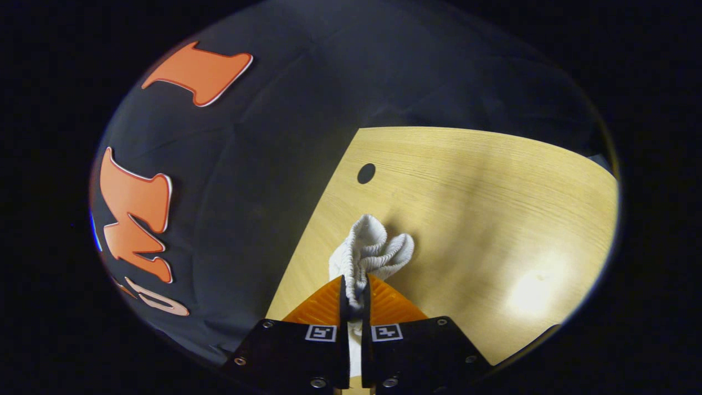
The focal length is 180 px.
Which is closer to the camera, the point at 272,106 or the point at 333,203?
the point at 272,106

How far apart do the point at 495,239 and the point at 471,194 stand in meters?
0.08

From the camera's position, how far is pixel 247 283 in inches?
17.80

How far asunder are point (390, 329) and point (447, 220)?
0.19 meters

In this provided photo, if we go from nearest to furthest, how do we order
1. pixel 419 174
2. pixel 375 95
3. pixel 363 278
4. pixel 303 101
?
1. pixel 363 278
2. pixel 419 174
3. pixel 303 101
4. pixel 375 95

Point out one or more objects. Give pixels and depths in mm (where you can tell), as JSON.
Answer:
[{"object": "table", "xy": [495, 193], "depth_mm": 170}, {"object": "trousers", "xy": [372, 247]}]

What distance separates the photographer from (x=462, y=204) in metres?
0.20

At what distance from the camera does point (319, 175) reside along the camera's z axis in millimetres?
486

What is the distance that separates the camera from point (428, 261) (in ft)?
0.66

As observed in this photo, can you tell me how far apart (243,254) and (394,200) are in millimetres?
443

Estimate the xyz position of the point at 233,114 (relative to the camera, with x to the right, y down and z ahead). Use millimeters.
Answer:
(-247, -200, 273)

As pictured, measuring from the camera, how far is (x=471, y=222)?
0.597 feet

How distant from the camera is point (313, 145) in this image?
43.3 centimetres

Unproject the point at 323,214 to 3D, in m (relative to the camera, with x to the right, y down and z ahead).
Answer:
(-0.069, 0.047, 0.441)

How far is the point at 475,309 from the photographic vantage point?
0.397 feet

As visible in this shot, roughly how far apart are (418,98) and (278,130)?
1.422ft

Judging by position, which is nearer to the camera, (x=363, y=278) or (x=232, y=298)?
(x=363, y=278)

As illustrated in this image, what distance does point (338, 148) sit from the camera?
0.49 metres
